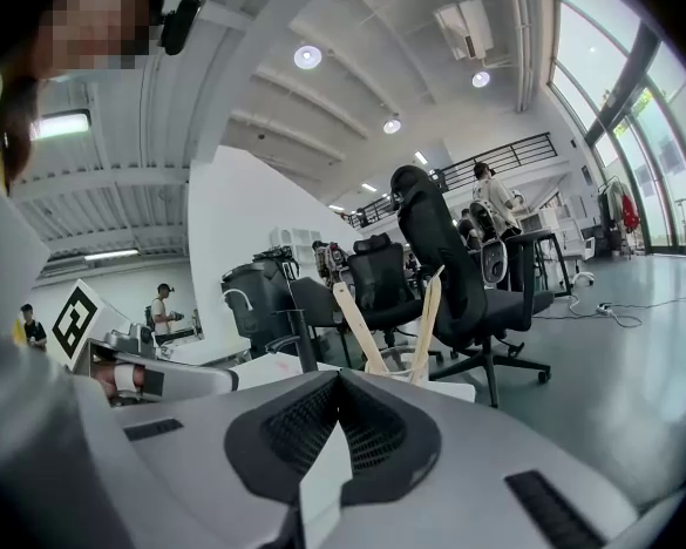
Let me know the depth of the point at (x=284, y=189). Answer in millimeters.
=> About 3070 mm
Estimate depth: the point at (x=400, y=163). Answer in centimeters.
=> About 529.9 cm
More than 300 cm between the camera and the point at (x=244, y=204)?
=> No
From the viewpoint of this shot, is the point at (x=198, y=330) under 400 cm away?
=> Yes
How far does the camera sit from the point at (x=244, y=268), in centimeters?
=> About 133.7 cm
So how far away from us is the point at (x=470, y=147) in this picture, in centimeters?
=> About 397.8 cm
